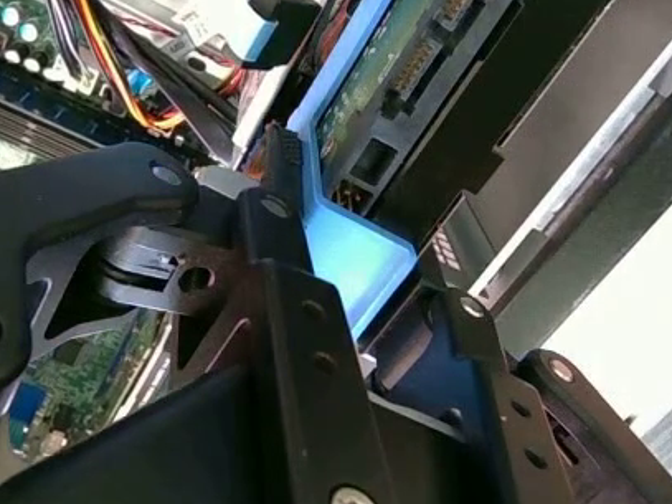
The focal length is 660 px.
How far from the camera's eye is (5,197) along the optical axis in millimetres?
83

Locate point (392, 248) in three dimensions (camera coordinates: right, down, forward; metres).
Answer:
(0.011, -0.001, 0.133)

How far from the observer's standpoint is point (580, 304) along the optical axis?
18.9 cm

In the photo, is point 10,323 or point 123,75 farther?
point 123,75

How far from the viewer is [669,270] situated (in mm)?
405

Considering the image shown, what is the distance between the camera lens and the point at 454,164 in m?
0.13

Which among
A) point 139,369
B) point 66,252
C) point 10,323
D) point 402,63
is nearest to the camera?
point 10,323

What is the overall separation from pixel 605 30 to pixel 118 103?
19.4 cm

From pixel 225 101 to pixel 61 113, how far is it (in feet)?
0.28

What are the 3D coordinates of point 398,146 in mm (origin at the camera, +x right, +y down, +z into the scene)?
(12, -21, 131)

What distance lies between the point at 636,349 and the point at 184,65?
34.1 cm

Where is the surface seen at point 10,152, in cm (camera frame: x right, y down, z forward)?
(-16.2, -4.9, 31.2)

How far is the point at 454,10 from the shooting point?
0.12 meters

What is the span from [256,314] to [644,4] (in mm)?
171

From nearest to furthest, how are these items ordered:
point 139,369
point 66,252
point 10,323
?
point 10,323 < point 66,252 < point 139,369

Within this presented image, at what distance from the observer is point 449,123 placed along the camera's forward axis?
129 millimetres

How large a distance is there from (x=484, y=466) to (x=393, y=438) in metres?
0.01

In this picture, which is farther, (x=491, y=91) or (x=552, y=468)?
(x=491, y=91)

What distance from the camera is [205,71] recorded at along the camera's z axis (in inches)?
10.14

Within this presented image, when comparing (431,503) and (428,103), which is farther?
(428,103)

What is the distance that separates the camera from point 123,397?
319mm

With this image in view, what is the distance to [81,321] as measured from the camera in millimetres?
103

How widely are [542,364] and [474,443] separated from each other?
3.9 cm
